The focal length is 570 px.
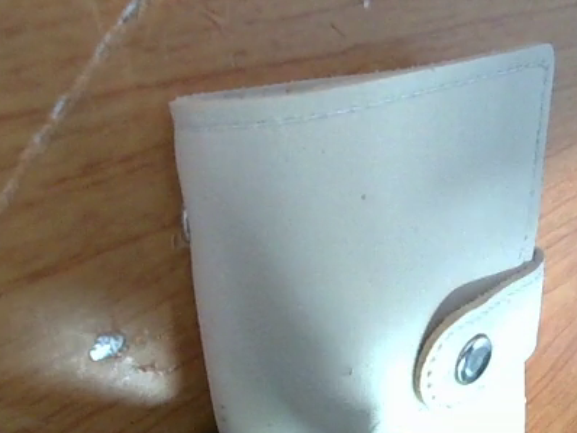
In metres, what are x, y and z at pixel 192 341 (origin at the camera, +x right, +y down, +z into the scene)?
(-0.015, 0.019, 0.087)

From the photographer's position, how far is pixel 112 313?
0.077m

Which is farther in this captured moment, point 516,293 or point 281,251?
point 516,293

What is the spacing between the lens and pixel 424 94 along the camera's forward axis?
8.0cm

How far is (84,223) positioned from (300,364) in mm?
35

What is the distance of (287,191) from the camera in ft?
0.234

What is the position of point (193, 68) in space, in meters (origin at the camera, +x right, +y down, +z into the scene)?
(-0.013, -0.020, 0.078)

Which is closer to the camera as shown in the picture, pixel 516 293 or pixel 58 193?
pixel 58 193

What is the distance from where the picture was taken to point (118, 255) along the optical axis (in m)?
0.077

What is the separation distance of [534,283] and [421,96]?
0.173ft

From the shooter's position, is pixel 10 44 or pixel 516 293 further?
pixel 516 293

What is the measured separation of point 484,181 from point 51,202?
0.218 ft

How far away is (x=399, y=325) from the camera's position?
88 mm

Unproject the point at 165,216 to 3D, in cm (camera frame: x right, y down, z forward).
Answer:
(-1.7, 0.0, 8.0)

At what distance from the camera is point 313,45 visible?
90 millimetres

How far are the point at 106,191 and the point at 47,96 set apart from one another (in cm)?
1.4

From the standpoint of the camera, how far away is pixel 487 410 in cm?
11.7

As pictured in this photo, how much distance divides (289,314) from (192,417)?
0.093 feet

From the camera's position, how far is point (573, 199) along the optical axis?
15.6 centimetres

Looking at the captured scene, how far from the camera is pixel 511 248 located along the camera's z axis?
4.12 inches

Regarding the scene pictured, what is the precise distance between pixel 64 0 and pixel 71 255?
3.0 centimetres
